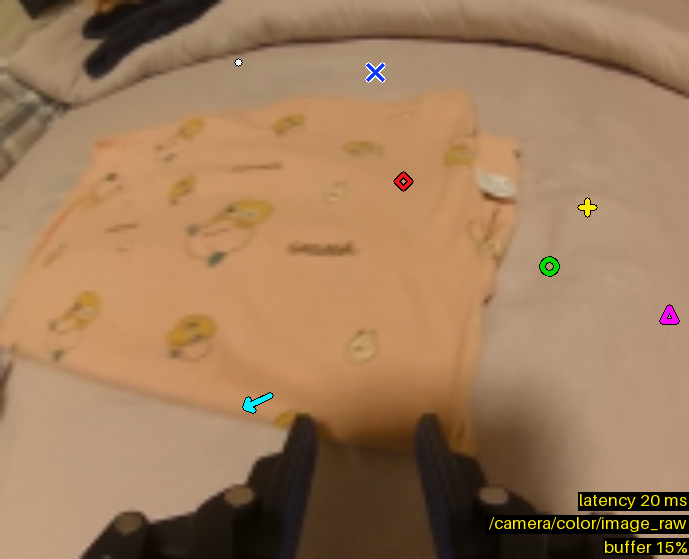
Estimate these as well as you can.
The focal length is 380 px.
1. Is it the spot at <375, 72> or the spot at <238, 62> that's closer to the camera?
The spot at <375, 72>
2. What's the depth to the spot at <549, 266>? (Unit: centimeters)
Approx. 15.2 cm
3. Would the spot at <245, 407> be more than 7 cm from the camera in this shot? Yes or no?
Yes
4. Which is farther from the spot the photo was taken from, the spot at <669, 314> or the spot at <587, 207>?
The spot at <587, 207>
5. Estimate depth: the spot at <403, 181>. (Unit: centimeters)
Approx. 17.9 cm
